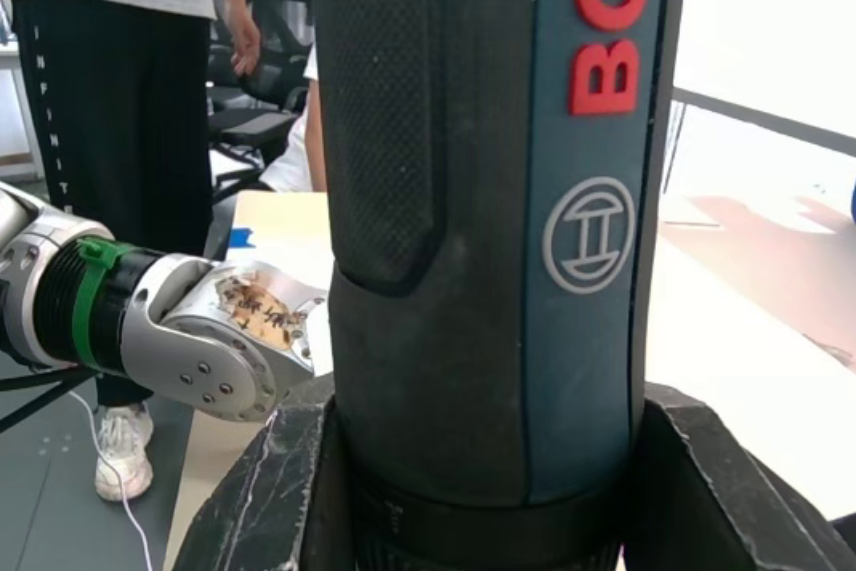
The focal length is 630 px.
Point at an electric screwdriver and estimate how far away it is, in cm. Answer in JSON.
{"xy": [494, 71], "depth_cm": 5.5}
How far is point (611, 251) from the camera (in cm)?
6.2
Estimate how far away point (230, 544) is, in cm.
5.9
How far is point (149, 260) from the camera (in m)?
0.254
